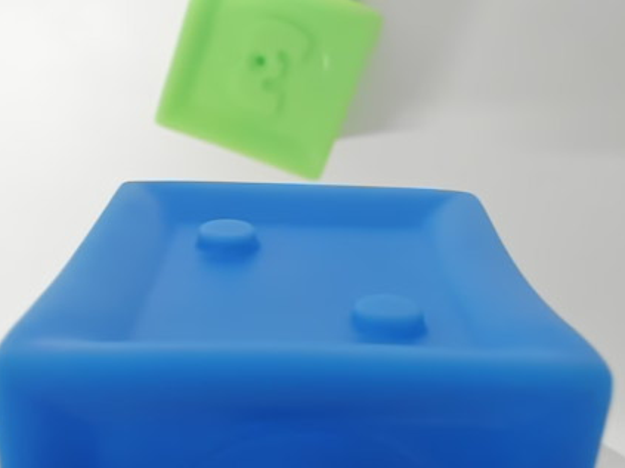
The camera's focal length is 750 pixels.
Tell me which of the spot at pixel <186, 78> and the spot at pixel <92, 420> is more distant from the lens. The spot at pixel <186, 78> is farther.
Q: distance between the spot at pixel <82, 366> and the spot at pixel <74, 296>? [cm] Looks like 1.3 centimetres.
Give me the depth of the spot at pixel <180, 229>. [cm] The spot at pixel <180, 229> sits about 10.0 centimetres away.
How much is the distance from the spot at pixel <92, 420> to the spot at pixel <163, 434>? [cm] 0.7 centimetres
